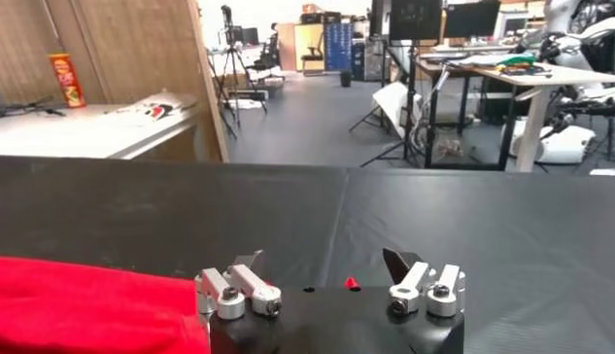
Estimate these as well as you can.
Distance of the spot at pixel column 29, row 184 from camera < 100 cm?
yep
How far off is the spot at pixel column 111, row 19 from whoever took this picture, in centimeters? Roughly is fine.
134 cm
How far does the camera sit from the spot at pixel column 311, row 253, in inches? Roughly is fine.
15 in
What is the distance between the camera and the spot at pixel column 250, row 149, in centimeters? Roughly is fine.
316 cm
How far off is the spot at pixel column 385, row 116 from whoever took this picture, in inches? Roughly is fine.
134 in
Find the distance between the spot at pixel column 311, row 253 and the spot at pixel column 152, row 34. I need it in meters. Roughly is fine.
1.38 m
